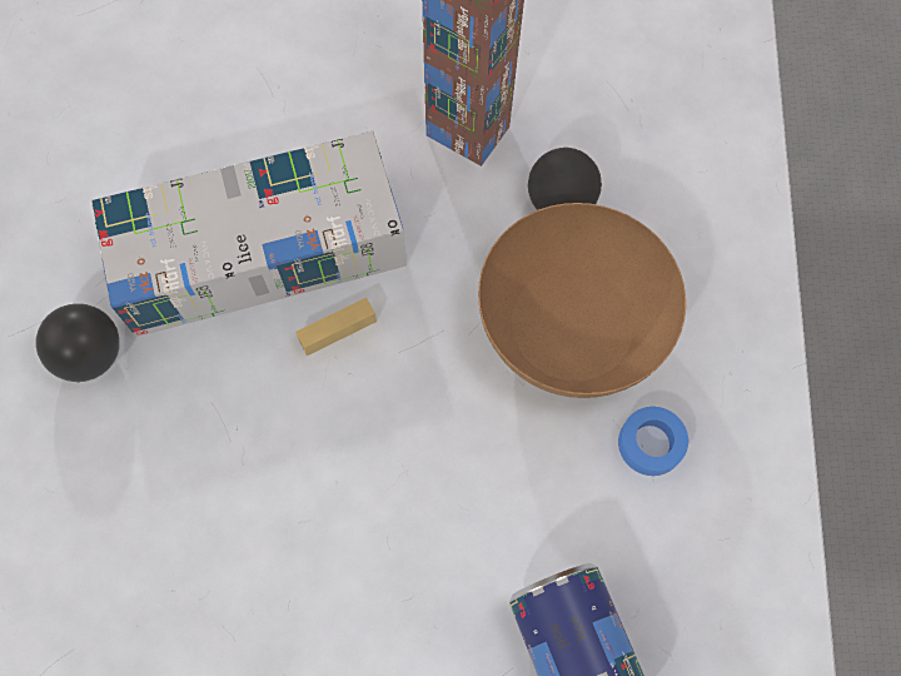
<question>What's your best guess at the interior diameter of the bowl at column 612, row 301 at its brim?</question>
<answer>16.9 centimetres</answer>
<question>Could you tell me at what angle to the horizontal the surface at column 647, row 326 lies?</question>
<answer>53°</answer>
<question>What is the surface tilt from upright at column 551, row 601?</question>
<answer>72°</answer>
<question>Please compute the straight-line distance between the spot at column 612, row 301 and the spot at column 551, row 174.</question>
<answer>12.5 centimetres</answer>
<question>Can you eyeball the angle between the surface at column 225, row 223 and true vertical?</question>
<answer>90°</answer>
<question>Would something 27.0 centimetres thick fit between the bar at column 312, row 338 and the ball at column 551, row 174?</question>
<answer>No</answer>
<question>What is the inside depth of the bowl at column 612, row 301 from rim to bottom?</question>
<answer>6.3 centimetres</answer>
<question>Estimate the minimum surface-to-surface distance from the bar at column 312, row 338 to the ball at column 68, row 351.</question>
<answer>14.9 centimetres</answer>
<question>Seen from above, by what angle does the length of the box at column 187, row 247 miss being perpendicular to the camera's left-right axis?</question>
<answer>73°</answer>
